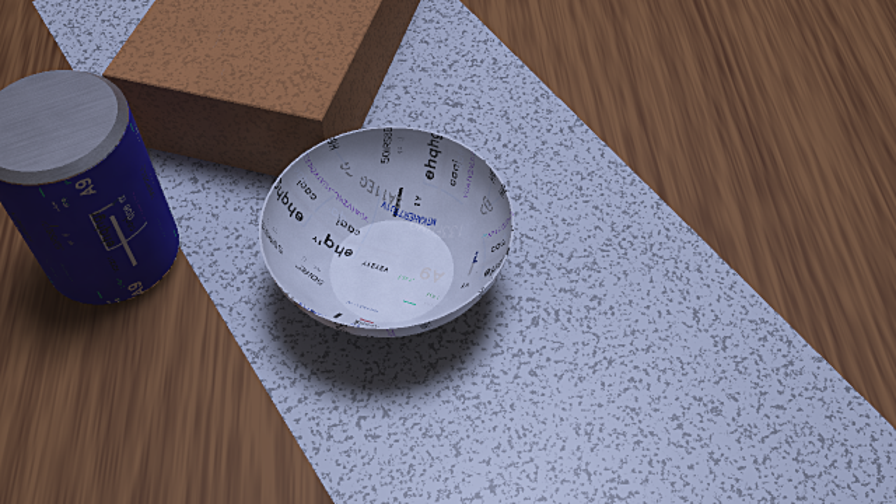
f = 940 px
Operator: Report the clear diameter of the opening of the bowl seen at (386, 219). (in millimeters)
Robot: 129
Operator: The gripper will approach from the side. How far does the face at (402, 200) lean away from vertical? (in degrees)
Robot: 46
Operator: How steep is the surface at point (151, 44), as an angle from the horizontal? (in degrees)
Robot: 0
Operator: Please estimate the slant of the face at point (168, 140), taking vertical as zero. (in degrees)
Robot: 0
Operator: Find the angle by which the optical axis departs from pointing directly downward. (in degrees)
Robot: 36
